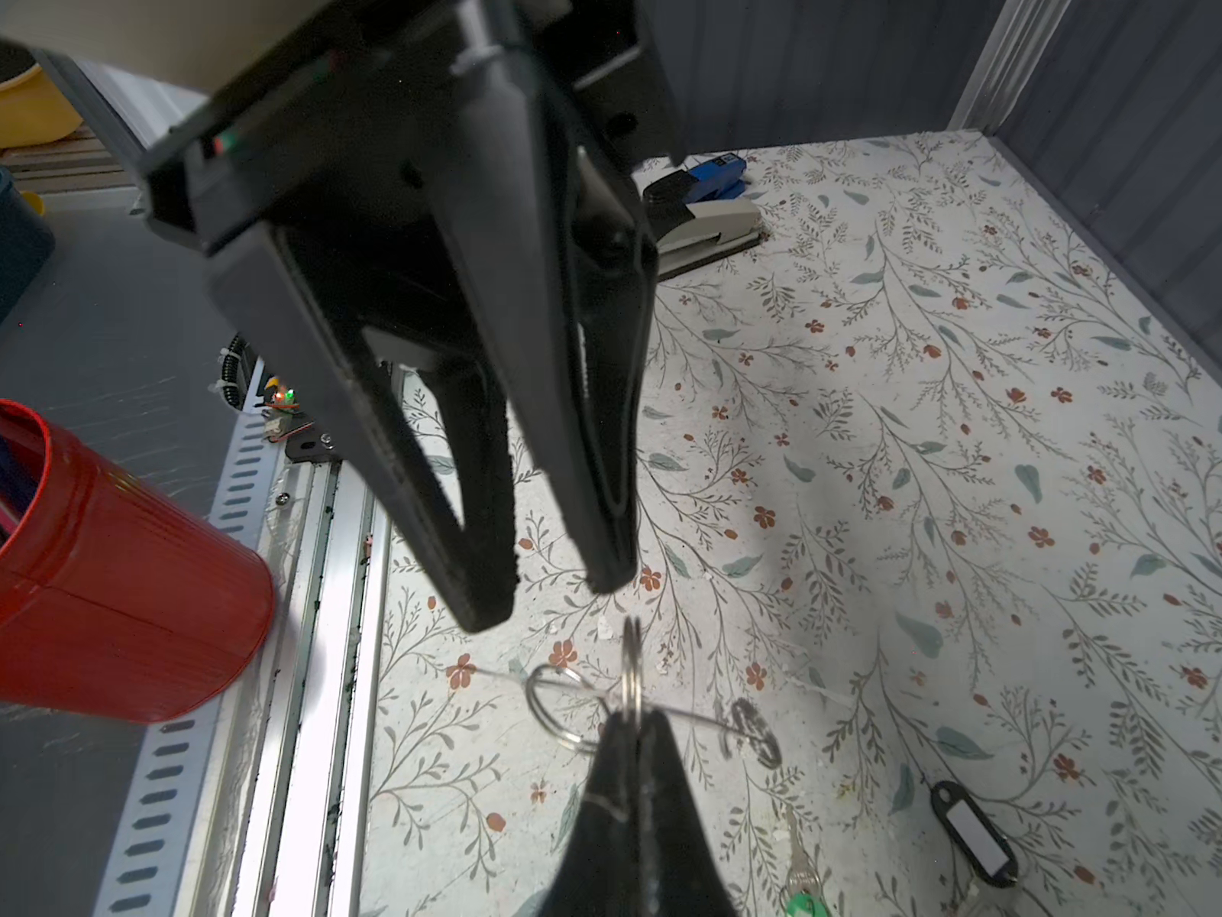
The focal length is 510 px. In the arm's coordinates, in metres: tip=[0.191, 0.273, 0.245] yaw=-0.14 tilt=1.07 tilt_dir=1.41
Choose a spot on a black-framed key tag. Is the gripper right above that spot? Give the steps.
Black-framed key tag: at (976, 834)
Where the gripper would land: (619, 796)
Offset right in the image ≈ 0.196 m
Offset up in the image ≈ -0.019 m
Image right, in the arm's axes = (cos(yaw), sin(yaw)) = (cos(-0.14), sin(-0.14)) = (0.990, -0.140)
Image up, in the arm's axes = (-sin(yaw), cos(yaw)) = (0.140, 0.990)
Move = offset right · image right + offset up · image up = 0.196 · (0.990, -0.140) + (-0.019) · (0.140, 0.990) = (0.191, -0.046) m
Target = tip + move = (0.191, 0.273) + (0.191, -0.046) = (0.382, 0.227) m
Distance to move = √(0.191² + (-0.046)²) = 0.196 m
Lined up (within 0.02 m)? 0.196 ≥ 0.02, so no
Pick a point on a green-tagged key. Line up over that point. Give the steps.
Green-tagged key: at (800, 873)
Where the gripper would land: (619, 796)
Offset right in the image ≈ 0.098 m
Offset up in the image ≈ -0.034 m
Image right, in the arm's axes = (cos(yaw), sin(yaw)) = (cos(-0.14), sin(-0.14)) = (0.990, -0.140)
Image up, in the arm's axes = (-sin(yaw), cos(yaw)) = (0.140, 0.990)
Move = offset right · image right + offset up · image up = 0.098 · (0.990, -0.140) + (-0.034) · (0.140, 0.990) = (0.092, -0.047) m
Target = tip + move = (0.191, 0.273) + (0.092, -0.047) = (0.283, 0.226) m
Distance to move = √(0.092² + (-0.047)²) = 0.103 m
Already lined up (within 0.02 m)? 0.103 ≥ 0.02, so no
